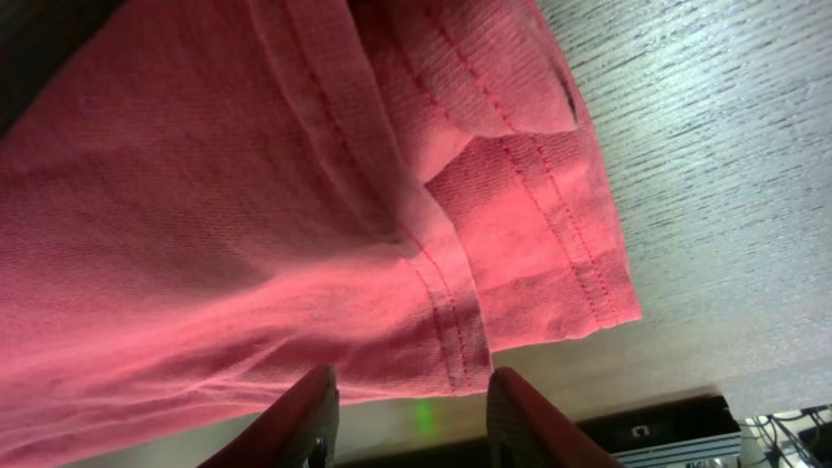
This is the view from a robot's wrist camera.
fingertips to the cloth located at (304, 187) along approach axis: 2 cm
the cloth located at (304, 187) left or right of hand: left
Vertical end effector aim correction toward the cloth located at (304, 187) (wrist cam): up
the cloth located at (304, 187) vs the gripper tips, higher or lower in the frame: higher
